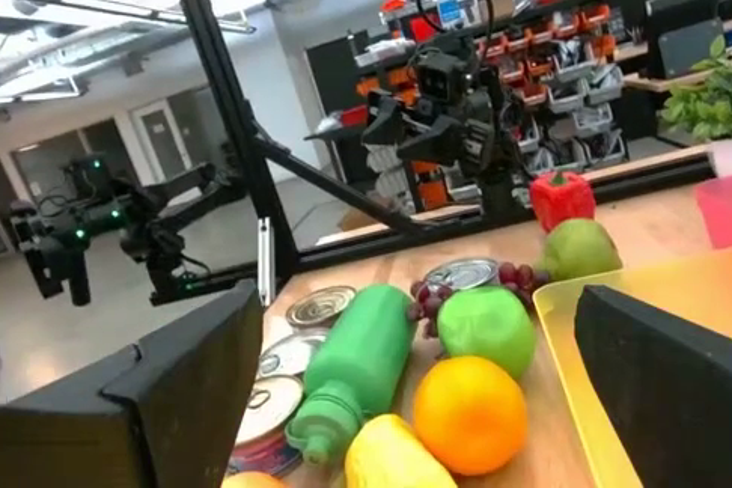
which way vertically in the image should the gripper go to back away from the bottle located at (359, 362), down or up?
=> Up
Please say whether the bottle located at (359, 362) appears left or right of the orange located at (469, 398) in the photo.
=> Left
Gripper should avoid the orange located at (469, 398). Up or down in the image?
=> Up
